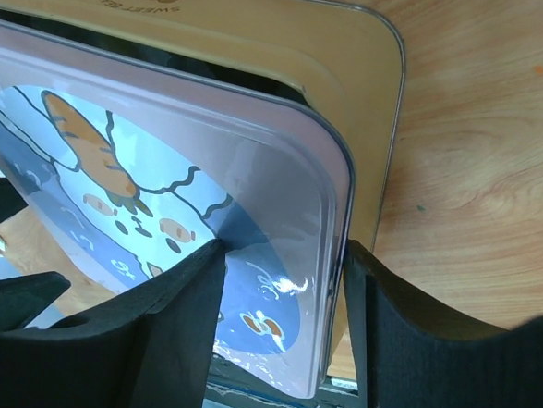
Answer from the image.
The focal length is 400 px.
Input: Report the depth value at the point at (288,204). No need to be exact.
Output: Looks like 11 cm.
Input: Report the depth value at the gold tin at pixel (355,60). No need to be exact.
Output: 12 cm, roughly.
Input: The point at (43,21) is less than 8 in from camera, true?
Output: Yep.
